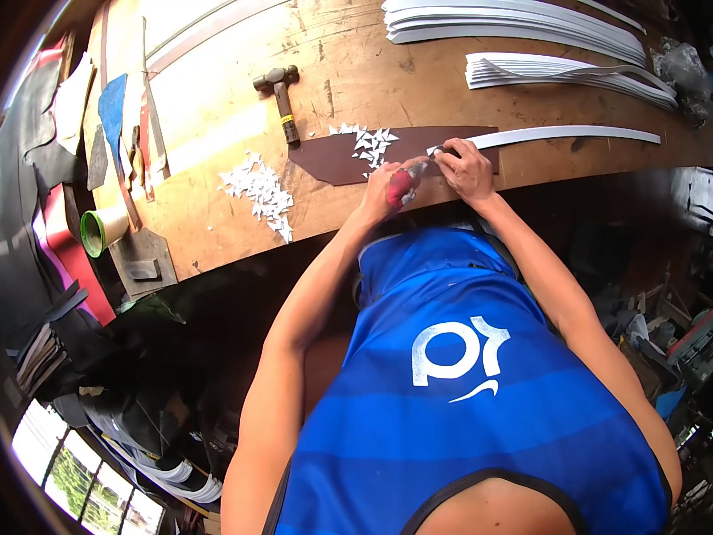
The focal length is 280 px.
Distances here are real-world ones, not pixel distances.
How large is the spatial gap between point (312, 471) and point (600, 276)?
199.3 cm

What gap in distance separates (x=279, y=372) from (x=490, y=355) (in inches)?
8.69

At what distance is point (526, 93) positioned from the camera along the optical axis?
15.60 inches

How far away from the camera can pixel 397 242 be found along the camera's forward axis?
51.9 cm

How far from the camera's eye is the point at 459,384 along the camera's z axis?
219 mm

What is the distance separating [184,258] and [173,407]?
1268mm

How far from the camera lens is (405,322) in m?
0.315

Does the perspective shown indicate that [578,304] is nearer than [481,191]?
Yes

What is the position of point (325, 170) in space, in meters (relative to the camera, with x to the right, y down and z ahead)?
(-0.064, -0.185, 0.506)

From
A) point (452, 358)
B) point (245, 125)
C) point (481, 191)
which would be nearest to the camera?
point (452, 358)

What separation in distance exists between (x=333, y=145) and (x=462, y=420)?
1.588ft

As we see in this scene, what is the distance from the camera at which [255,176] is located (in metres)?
0.515

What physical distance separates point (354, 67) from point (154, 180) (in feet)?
1.758

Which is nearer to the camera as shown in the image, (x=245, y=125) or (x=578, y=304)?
(x=578, y=304)

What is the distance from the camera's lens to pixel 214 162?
506mm

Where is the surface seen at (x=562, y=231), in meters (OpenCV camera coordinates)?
(1.215, -0.220, 1.286)

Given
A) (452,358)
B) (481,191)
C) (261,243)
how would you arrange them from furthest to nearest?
(261,243) → (481,191) → (452,358)

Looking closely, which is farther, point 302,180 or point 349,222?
point 302,180

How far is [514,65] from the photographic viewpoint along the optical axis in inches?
13.95

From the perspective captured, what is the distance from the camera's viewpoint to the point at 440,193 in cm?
50.4

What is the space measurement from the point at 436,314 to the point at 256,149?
0.461 m

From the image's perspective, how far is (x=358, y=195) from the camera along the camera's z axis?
522 mm

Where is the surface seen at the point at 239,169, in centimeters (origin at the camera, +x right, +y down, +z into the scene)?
(-24.9, -20.2, 51.2)
